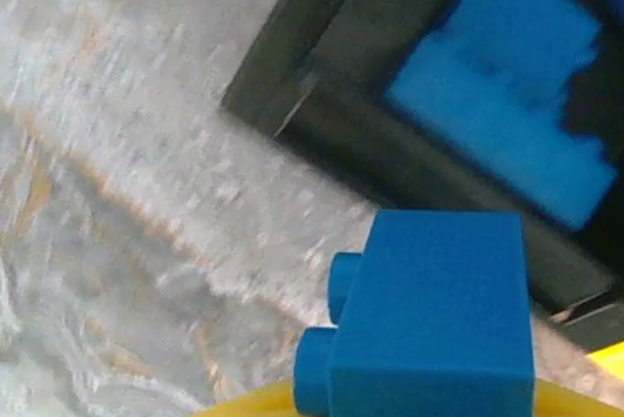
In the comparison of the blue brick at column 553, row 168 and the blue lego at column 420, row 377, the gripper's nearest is the blue lego.
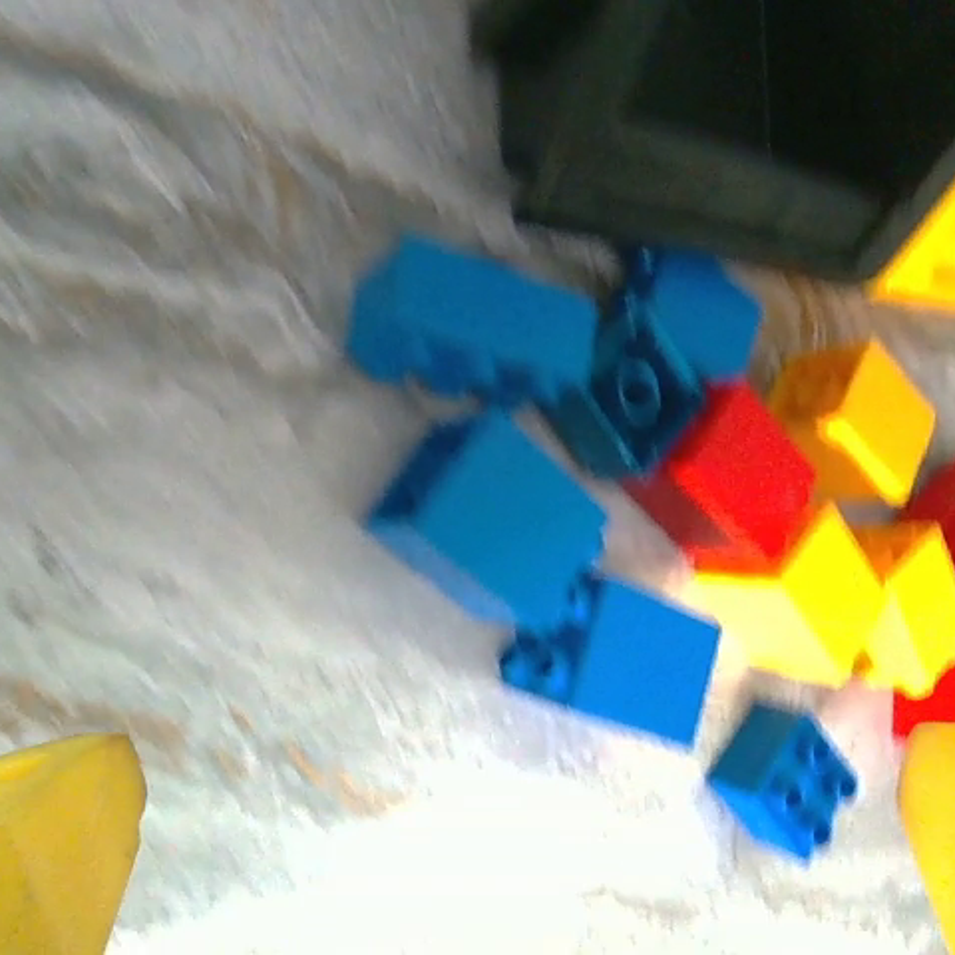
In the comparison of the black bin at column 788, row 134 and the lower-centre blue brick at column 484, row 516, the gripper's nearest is the lower-centre blue brick.
